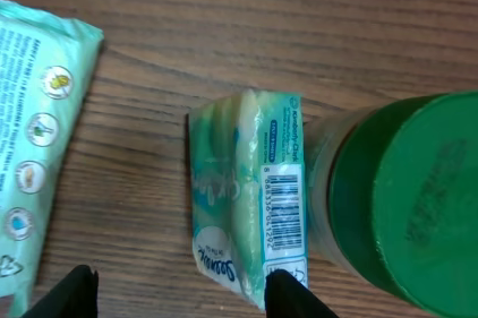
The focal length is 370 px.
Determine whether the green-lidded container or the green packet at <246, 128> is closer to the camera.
the green-lidded container
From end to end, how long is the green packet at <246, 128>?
7.1 centimeters
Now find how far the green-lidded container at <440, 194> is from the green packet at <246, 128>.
6.0 centimeters
